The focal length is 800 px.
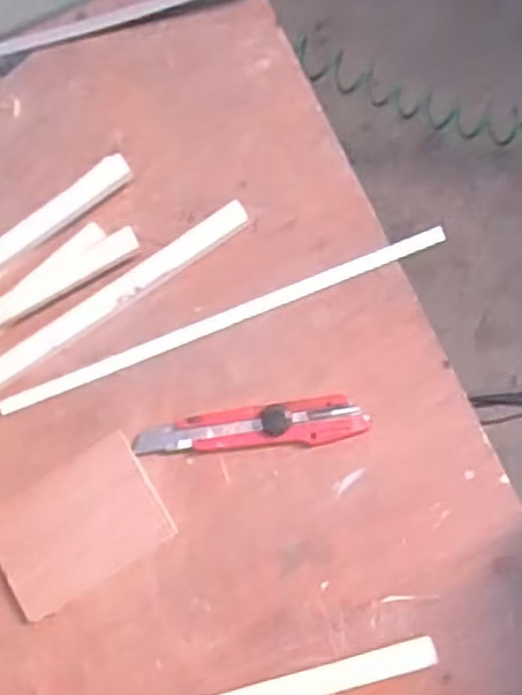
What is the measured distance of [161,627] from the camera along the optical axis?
53.7cm

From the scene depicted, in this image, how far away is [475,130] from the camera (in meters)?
1.48

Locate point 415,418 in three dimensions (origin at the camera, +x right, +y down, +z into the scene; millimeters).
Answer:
(107, 53, 566)

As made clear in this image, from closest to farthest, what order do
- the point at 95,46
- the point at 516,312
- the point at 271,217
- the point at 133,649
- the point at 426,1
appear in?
1. the point at 133,649
2. the point at 271,217
3. the point at 95,46
4. the point at 516,312
5. the point at 426,1

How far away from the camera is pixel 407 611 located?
1.704 feet

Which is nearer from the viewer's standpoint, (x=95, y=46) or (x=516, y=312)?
(x=95, y=46)

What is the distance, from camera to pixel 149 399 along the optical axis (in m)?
0.60

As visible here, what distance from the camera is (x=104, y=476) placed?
0.58 meters

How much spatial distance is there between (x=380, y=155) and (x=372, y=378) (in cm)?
97.2

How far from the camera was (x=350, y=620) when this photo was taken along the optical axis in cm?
52.2

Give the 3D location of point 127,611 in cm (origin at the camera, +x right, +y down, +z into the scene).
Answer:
(-9.6, 18.9, 54.4)

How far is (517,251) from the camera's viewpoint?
4.907ft

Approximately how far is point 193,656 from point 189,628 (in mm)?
20

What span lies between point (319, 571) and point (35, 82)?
46.2 cm

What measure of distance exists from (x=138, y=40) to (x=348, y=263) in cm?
26.3

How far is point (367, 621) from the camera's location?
1.707ft

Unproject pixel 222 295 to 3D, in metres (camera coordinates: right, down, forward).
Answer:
(-0.029, -0.034, 0.622)

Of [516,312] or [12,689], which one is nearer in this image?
[12,689]

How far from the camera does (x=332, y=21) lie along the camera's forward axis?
5.517ft

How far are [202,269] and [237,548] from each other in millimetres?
213

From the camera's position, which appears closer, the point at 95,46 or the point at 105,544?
the point at 105,544

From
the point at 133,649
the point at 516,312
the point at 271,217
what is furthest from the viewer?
the point at 516,312

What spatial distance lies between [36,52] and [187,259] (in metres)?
0.23
